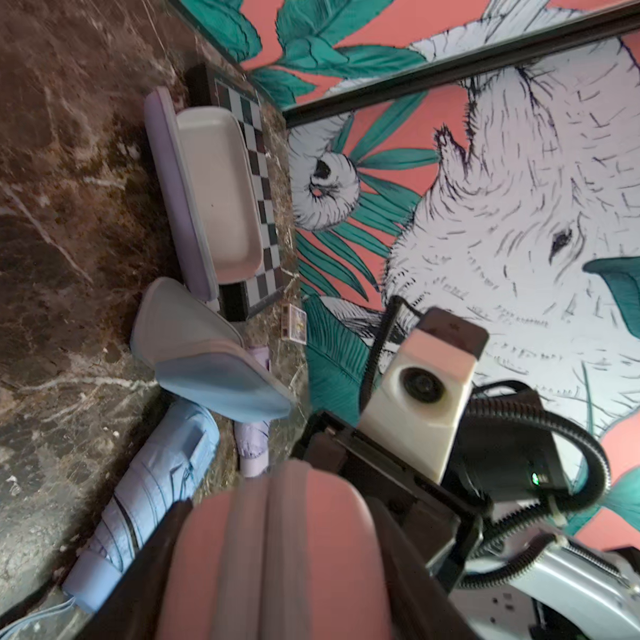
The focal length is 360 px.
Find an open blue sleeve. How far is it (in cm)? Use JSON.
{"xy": [206, 353], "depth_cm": 27.0}
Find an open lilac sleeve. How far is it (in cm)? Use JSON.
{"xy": [182, 185], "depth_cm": 30.5}
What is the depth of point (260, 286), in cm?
50.6
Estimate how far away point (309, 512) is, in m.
0.08
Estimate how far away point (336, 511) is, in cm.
8.2
